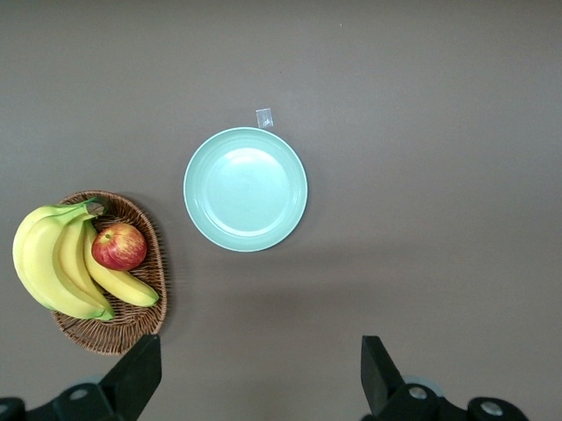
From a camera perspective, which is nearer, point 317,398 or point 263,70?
point 263,70

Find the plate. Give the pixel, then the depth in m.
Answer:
[245, 189], 0.556 m

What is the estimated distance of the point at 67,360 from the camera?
0.617m

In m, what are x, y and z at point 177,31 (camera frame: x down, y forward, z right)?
(-0.295, 0.543, -0.170)

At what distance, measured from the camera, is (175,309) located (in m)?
0.593

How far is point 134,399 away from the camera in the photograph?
124 millimetres

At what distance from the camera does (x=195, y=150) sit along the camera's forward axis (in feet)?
1.844

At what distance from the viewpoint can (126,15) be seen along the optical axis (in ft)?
1.788

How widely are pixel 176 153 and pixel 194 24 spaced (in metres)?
0.208

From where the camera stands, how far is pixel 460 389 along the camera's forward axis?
0.582 metres

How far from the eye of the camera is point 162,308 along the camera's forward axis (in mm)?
566

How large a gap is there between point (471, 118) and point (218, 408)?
655 millimetres

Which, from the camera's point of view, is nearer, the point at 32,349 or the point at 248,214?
the point at 248,214

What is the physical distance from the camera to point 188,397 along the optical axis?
0.611m

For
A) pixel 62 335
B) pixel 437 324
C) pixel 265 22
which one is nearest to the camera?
pixel 265 22

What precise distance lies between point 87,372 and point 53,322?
0.110 m

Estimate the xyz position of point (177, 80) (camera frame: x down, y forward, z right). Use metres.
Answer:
(-0.219, 0.551, -0.172)

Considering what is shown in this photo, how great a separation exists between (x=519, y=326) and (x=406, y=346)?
0.190 m
